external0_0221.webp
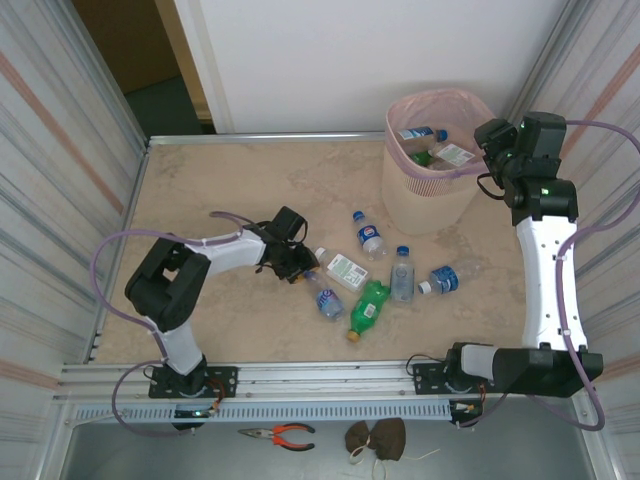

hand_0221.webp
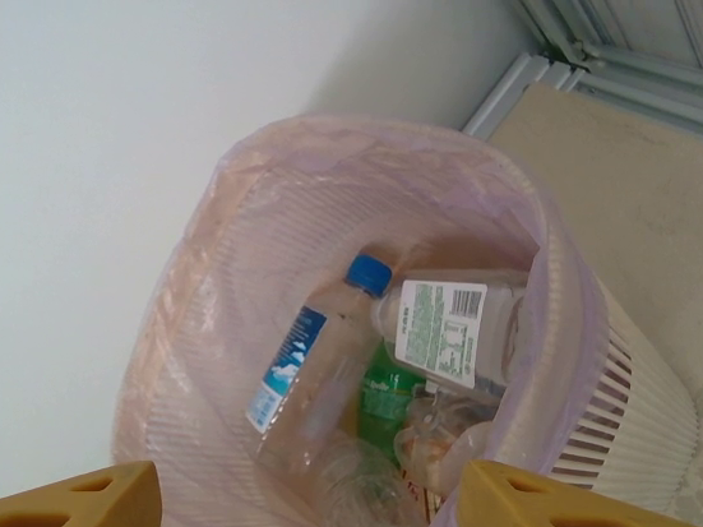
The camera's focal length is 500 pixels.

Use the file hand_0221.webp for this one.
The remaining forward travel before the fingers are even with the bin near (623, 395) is 9.9 centimetres.
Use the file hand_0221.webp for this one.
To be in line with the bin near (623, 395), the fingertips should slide 12.9 centimetres right.
